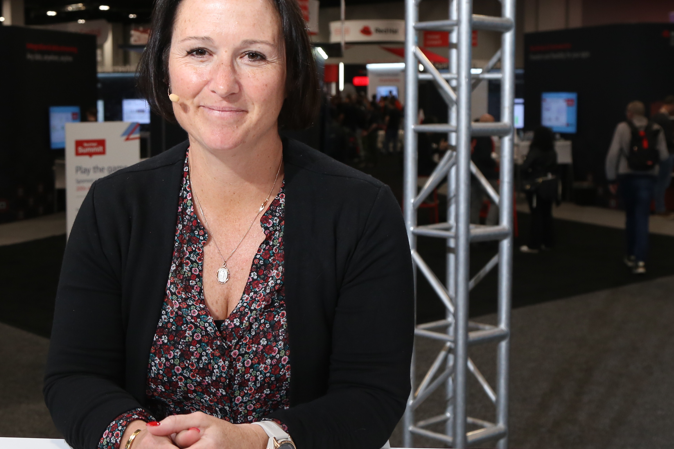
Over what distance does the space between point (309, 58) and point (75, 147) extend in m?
4.64

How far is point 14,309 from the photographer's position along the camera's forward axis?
6152mm

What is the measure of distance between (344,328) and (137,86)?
0.56 meters

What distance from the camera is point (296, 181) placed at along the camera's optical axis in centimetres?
140

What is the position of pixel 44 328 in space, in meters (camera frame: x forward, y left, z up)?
(5.70, 1.91, -0.68)

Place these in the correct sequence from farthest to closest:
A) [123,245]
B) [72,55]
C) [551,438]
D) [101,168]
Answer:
1. [72,55]
2. [101,168]
3. [551,438]
4. [123,245]

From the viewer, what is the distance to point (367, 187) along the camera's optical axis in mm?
1400

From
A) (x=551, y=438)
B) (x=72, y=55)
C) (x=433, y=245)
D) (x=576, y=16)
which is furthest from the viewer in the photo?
(x=576, y=16)

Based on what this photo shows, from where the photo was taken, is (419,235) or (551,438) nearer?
(551,438)

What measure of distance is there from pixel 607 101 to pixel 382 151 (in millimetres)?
9538

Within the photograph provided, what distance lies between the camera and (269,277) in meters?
1.36

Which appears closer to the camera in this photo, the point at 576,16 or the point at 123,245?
the point at 123,245

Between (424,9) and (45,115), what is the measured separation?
15.0 meters

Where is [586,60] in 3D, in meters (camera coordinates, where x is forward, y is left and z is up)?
(11.84, -3.19, 2.13)

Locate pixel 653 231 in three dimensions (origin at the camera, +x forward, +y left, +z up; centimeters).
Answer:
(1012, -339, -6)

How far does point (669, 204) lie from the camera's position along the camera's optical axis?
1156cm

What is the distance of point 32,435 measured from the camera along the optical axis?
394 centimetres

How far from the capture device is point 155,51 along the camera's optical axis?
1375 millimetres

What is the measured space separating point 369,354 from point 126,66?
792 inches

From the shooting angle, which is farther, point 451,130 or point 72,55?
point 72,55

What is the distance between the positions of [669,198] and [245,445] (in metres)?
11.3

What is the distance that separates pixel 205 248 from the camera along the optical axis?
1387 millimetres

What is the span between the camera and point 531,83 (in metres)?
12.6
